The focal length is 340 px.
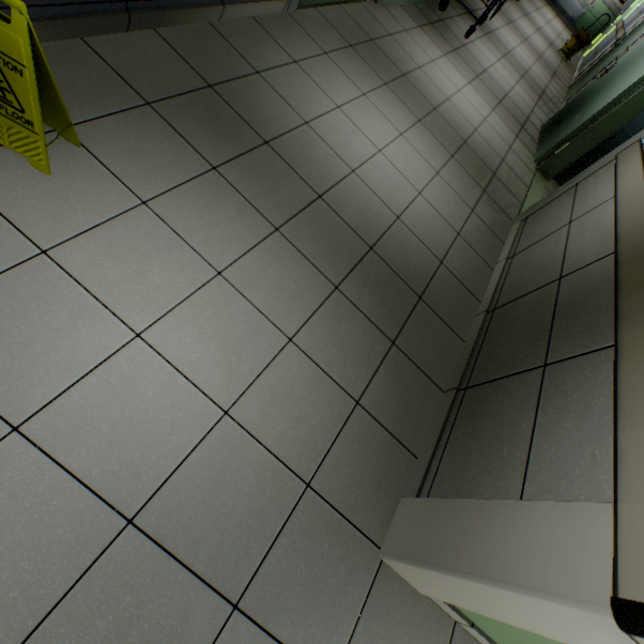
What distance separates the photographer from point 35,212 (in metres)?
1.47

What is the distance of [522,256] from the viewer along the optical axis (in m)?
2.90

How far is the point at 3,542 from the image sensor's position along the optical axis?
105cm

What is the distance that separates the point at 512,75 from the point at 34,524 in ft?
27.1

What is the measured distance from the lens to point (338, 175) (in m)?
2.56

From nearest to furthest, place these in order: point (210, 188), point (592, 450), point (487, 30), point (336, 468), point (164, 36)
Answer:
1. point (592, 450)
2. point (336, 468)
3. point (210, 188)
4. point (164, 36)
5. point (487, 30)

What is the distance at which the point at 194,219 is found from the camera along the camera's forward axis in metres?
1.83

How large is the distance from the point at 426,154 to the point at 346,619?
3594 mm

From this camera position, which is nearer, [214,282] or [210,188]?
[214,282]

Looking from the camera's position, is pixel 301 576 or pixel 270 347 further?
pixel 270 347

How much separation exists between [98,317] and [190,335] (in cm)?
36

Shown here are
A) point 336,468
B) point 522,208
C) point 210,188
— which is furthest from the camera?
point 522,208

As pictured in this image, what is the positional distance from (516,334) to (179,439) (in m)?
1.95

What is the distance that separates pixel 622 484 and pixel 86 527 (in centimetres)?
170

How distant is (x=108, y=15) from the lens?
6.46 ft

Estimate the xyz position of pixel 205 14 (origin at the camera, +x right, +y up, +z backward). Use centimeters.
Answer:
(-82, 219, -247)

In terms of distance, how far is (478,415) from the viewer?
1.80 m

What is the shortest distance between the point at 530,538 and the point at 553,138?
5.40 m

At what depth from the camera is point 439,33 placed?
4.99 metres

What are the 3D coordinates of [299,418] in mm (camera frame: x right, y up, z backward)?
(-112, -472, -1663)

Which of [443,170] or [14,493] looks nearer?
[14,493]

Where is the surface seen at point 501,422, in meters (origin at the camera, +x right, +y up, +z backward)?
(0.87, -0.48, -1.64)

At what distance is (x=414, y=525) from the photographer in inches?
60.6
